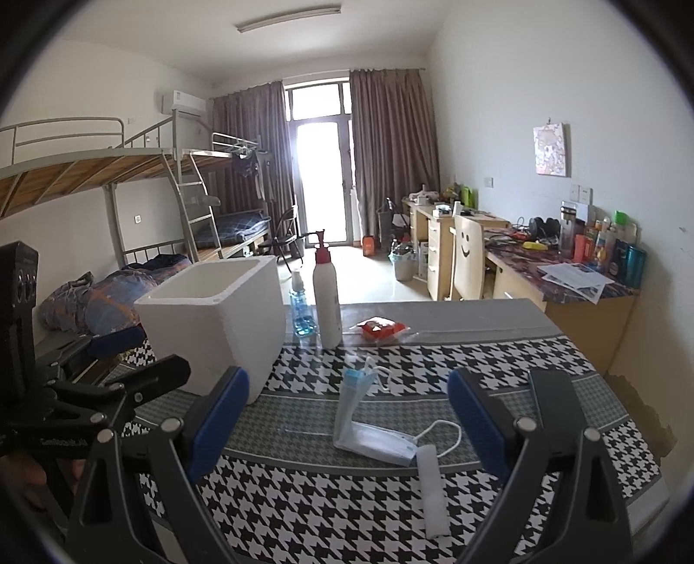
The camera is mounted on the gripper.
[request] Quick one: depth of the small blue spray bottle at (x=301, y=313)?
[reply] Approx. 0.480 metres
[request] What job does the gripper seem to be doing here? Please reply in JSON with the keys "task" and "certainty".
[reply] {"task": "handling or tidying items on a tabletop, possibly into the white box", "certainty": "low"}
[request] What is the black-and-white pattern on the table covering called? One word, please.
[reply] Houndstooth
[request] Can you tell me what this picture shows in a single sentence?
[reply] A black gripper with blue pads reaches over a patterned table holding a white box, bottles and a face mask, in a dorm-like room with bunk beds, desks and a bright glass door.
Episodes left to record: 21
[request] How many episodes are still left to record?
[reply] 21 episodes
